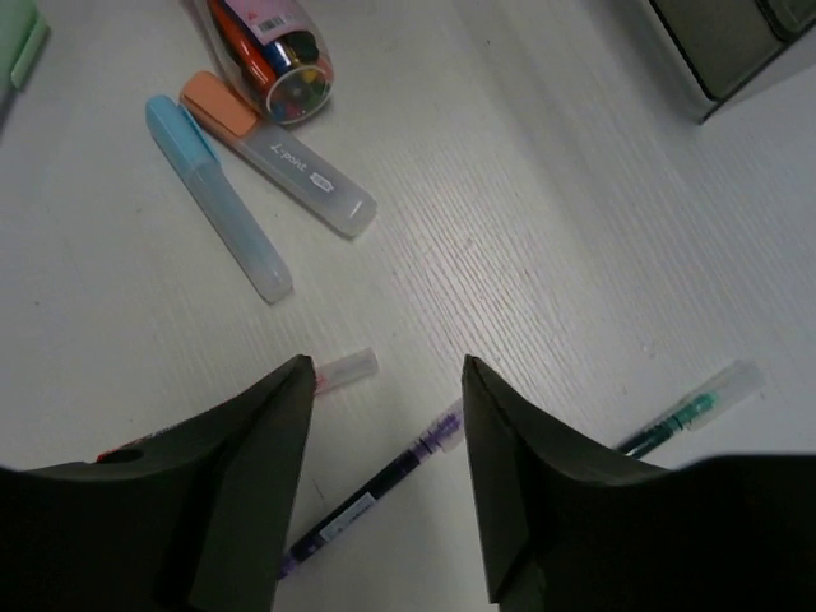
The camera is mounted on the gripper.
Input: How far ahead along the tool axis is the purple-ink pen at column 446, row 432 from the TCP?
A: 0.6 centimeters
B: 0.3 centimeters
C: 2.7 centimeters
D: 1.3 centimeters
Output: C
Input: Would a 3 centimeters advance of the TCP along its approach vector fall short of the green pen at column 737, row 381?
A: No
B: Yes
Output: B
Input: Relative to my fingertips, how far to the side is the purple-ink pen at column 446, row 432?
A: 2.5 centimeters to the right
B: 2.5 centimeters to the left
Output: A
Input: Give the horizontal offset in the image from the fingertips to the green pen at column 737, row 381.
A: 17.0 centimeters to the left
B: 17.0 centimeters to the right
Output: B
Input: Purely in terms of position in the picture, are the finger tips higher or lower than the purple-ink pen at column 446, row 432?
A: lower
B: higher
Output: B
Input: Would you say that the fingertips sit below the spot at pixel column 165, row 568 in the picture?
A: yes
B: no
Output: B
